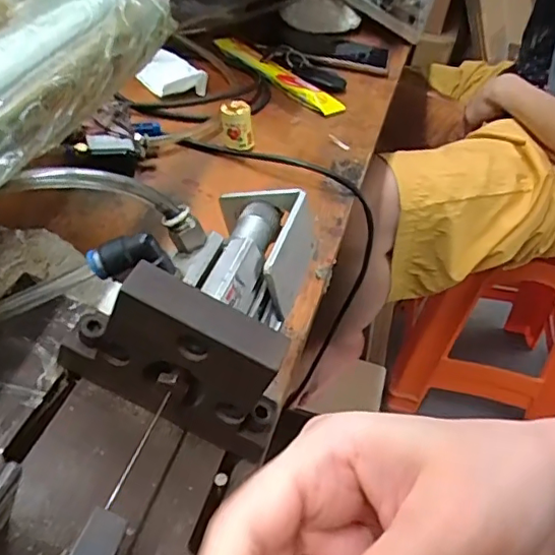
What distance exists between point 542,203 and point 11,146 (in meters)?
0.684

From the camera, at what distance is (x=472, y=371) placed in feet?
3.734

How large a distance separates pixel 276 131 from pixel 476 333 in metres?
1.075

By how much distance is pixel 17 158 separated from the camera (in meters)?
0.242

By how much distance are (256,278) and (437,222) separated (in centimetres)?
50.4

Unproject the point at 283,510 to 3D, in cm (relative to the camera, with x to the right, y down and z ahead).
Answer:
(0.2, 6.5, 16.0)

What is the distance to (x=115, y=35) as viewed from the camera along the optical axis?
316 millimetres

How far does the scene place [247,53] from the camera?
2.270 ft

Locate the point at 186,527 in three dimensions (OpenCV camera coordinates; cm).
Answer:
(-3.8, 10.6, 24.4)

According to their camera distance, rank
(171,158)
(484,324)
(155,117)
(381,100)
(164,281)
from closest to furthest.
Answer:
(164,281) → (171,158) → (155,117) → (381,100) → (484,324)

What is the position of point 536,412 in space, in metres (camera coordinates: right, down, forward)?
(0.510, 0.265, 1.138)

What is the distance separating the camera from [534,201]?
75.1cm

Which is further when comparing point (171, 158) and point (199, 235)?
point (171, 158)

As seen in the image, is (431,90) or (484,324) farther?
(484,324)

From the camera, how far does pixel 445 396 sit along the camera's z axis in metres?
1.186

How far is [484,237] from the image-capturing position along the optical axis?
75.5 centimetres

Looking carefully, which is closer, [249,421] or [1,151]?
[1,151]

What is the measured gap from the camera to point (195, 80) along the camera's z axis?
58.7 cm

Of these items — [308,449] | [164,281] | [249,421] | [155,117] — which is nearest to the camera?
[308,449]

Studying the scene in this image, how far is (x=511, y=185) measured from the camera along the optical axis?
0.764 m

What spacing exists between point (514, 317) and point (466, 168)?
2.617 feet

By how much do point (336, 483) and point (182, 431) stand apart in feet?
0.402

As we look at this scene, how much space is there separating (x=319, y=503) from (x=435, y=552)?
0.115ft
